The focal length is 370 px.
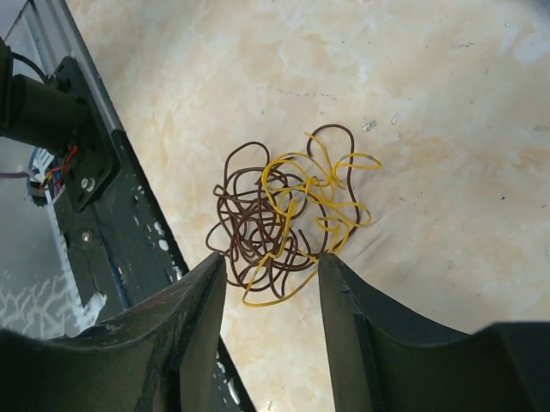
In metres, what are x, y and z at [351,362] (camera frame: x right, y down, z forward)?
(0.017, 0.035, 0.082)

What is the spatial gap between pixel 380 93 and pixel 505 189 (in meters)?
0.089

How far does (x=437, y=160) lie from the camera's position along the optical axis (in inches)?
7.66

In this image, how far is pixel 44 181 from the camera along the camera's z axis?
1.364ft

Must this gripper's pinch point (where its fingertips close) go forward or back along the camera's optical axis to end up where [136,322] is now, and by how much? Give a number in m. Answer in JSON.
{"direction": "back", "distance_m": 0.069}

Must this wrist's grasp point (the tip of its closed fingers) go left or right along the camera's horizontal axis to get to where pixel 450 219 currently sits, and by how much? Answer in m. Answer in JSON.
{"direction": "right", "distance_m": 0.090}

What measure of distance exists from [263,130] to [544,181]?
17.0 cm

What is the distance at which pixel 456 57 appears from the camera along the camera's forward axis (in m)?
0.198

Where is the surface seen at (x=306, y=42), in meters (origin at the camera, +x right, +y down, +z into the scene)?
(0.022, -0.114, 0.258)

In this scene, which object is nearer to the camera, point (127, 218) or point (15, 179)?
point (127, 218)

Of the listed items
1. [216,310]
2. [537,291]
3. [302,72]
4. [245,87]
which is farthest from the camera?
[245,87]

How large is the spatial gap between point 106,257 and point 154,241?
5.9cm

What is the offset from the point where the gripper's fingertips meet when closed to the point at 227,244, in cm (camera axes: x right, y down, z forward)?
(-3.3, 0.6, 11.7)

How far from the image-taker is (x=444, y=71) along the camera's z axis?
0.201 metres

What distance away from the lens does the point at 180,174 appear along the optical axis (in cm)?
30.6

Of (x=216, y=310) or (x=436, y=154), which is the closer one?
(x=216, y=310)

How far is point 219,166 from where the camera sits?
0.929ft

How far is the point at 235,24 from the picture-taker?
0.990ft

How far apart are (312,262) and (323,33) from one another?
154 mm

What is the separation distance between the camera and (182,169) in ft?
1.003

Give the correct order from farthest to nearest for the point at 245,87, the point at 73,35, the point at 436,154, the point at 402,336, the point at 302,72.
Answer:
1. the point at 73,35
2. the point at 245,87
3. the point at 302,72
4. the point at 436,154
5. the point at 402,336

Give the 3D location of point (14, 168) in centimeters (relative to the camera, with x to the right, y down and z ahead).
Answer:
(-33.3, -4.8, 47.7)

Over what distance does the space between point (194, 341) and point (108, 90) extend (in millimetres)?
374

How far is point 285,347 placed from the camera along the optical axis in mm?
225

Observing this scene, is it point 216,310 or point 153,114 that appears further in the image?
point 153,114

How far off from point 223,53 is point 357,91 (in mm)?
132

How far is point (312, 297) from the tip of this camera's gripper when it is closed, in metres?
0.083
